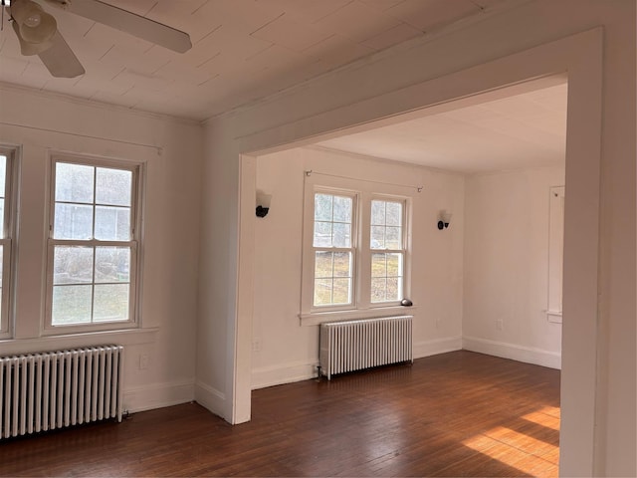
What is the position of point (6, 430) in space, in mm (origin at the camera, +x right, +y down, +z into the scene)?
(-2201, 1351, 3340)

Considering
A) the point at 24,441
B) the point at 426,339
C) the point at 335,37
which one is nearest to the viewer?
the point at 335,37

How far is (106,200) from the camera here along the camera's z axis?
3.96 m

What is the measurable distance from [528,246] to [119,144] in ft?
16.4

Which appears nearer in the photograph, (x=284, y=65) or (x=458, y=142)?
(x=284, y=65)

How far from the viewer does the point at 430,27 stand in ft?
7.70

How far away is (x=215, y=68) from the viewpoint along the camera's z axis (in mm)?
2982

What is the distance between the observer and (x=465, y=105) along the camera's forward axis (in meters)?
2.39

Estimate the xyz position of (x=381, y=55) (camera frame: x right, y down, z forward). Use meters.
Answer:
(0.36, -1.03, 2.66)

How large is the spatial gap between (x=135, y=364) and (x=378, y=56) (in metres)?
3.15

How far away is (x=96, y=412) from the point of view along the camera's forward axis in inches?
146

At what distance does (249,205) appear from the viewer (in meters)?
3.93

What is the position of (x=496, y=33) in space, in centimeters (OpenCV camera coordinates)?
(81, -94, 216)

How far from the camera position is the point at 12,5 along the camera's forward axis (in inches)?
68.7

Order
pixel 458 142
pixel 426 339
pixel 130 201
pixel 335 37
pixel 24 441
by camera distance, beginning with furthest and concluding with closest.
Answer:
pixel 426 339, pixel 458 142, pixel 130 201, pixel 24 441, pixel 335 37

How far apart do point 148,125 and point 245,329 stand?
75.9 inches

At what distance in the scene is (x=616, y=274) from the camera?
172 centimetres

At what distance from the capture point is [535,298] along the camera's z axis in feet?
20.0

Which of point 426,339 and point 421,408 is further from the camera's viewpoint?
point 426,339

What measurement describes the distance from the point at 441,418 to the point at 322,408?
103 cm

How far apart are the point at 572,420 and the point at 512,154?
413 cm

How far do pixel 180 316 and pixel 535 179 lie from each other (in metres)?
4.66

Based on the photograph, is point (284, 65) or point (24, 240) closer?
point (284, 65)
